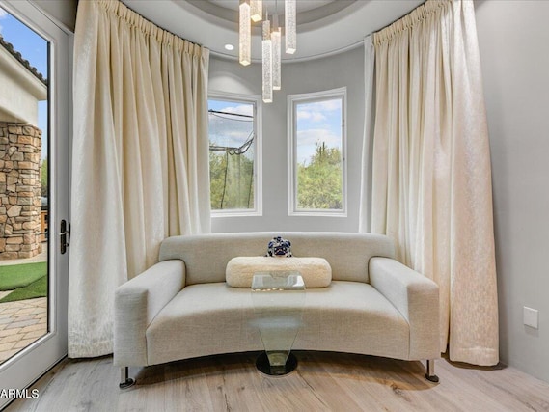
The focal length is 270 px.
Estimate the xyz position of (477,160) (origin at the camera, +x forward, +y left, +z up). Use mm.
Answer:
(1784, -1333, 298)

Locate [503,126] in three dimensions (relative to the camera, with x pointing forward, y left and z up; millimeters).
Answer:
(1778, -1501, 519)

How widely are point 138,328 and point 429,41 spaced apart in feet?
9.28

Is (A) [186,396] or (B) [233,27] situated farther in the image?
(B) [233,27]

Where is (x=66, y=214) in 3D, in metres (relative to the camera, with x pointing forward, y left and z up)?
(1.89, 1.42, -0.06)

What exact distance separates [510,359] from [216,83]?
337 cm

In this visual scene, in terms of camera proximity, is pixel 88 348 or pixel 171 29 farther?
pixel 171 29

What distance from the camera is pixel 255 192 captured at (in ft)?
10.5

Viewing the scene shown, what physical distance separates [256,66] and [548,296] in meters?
3.12

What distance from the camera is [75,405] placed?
58.4 inches

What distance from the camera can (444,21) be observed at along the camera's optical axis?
77.9 inches

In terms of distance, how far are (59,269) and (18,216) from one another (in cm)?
44

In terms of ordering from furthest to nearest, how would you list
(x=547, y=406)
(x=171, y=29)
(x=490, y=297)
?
(x=171, y=29), (x=490, y=297), (x=547, y=406)

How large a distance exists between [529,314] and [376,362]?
3.18ft

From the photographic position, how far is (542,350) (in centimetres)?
160

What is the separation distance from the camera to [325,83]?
2.99 m

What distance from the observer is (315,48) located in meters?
2.80

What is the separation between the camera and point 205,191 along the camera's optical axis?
2.72 meters

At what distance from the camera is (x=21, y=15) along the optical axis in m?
1.58

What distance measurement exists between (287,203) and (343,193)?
638 mm

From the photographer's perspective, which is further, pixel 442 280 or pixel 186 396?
pixel 442 280

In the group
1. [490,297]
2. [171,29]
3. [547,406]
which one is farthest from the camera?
[171,29]

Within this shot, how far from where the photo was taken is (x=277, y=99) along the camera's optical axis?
312 cm
